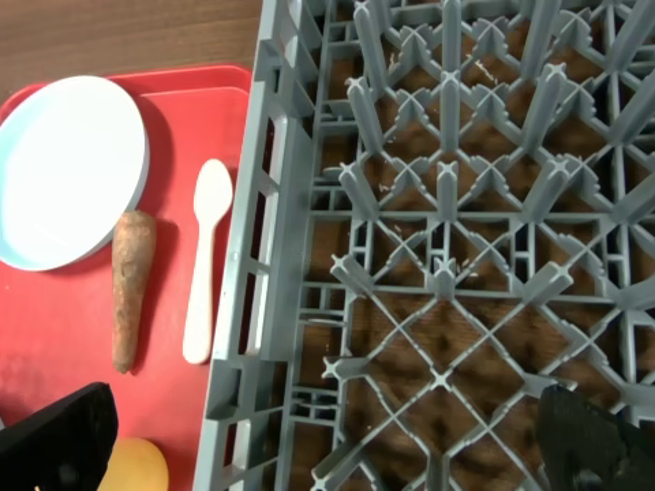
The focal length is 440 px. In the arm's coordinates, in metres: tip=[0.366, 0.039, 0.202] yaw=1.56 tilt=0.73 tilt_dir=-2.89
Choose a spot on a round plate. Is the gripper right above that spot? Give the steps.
Round plate: pixel (64, 162)
Spot straight below the gripper: (400, 379)
Gap right in the picture ≈ -0.303 m
Gap up in the picture ≈ 0.191 m
Picture right, in the arm's axes = (cos(yaw), sin(yaw)) = (cos(1.56), sin(1.56)) = (0.011, 1.000)
Picture up, in the arm's axes = (-sin(yaw), cos(yaw)) = (-1.000, 0.011)
Move = gap right · picture right + gap up · picture up = -0.303 · (0.011, 1.000) + 0.191 · (-1.000, 0.011) = (-0.194, -0.301) m
Target = tip + move = (0.366, 0.039) + (-0.194, -0.301) = (0.172, -0.262) m
Distance to move = √((-0.194)² + (-0.301)²) = 0.358 m
Lined up (within 0.02 m)? 0.358 ≥ 0.02, so no
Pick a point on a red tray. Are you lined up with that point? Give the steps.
Red tray: pixel (19, 348)
Spot straight below the gripper: (400, 379)
Gap right in the picture ≈ -0.323 m
Gap up in the picture ≈ 0.022 m
Picture right, in the arm's axes = (cos(yaw), sin(yaw)) = (cos(1.56), sin(1.56)) = (0.011, 1.000)
Picture up, in the arm's axes = (-sin(yaw), cos(yaw)) = (-1.000, 0.011)
Move = gap right · picture right + gap up · picture up = -0.323 · (0.011, 1.000) + 0.022 · (-1.000, 0.011) = (-0.026, -0.323) m
Target = tip + move = (0.366, 0.039) + (-0.026, -0.323) = (0.340, -0.284) m
Distance to move = √((-0.026)² + (-0.323)²) = 0.324 m
Lined up (within 0.02 m)? 0.324 ≥ 0.02, so no
